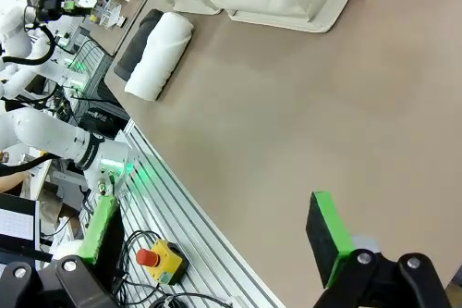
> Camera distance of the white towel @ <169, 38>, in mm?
730
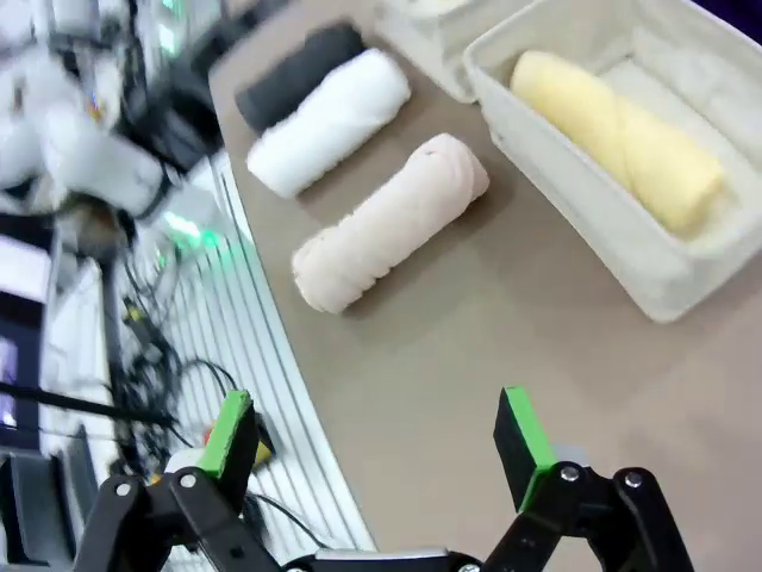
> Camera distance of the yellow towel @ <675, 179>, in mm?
276
